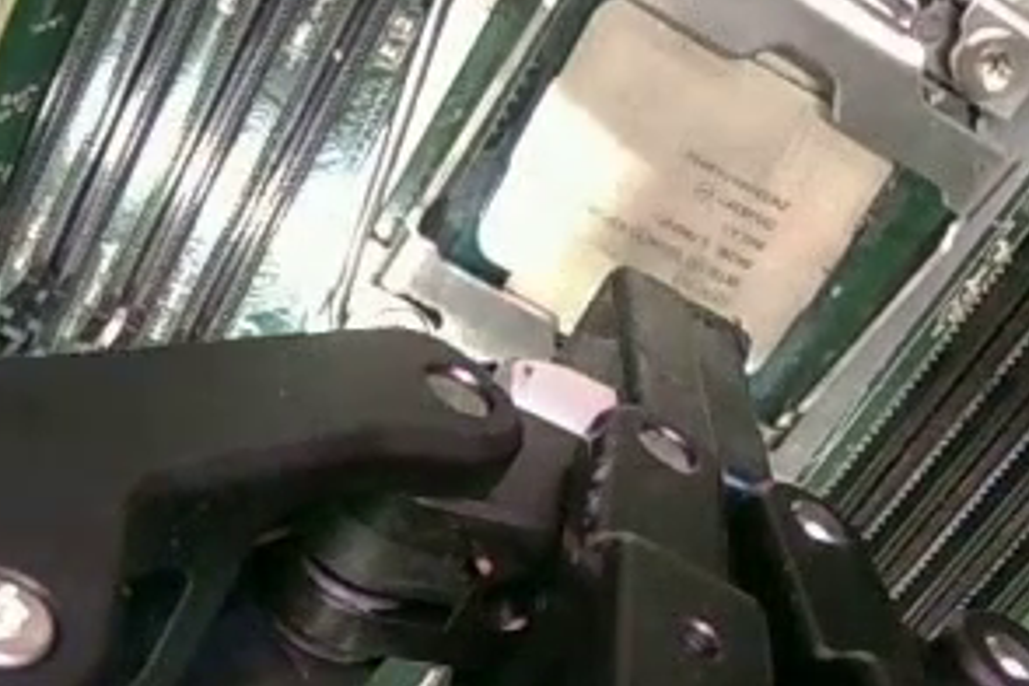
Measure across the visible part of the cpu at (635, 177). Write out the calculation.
Real size ≈ 4.4 cm
Opposite edges: (530, 125), (830, 275)
Apparent size = √((830 − 530)² + (275 − 125)²) = 335 px
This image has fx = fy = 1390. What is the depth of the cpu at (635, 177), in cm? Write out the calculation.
Distance = focal length × real size / apparent size = 1390 × 4.4 / 335 = 18.3 cm
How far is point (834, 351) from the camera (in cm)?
19.4
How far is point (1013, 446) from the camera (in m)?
0.204
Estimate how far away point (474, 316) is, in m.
0.189
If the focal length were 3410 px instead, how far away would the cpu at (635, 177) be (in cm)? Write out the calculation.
Distance = focal length × real size / apparent size = 3410 × 4.4 / 335 = 44.8 cm
